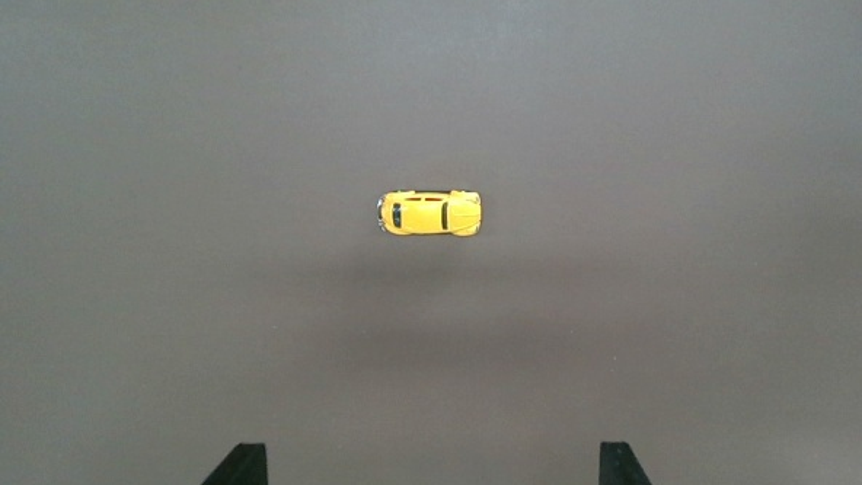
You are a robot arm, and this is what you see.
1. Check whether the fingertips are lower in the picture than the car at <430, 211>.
Yes
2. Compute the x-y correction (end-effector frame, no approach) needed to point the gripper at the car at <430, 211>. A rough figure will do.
32 mm to the left, 52 mm up
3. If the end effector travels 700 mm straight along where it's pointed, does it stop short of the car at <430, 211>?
No
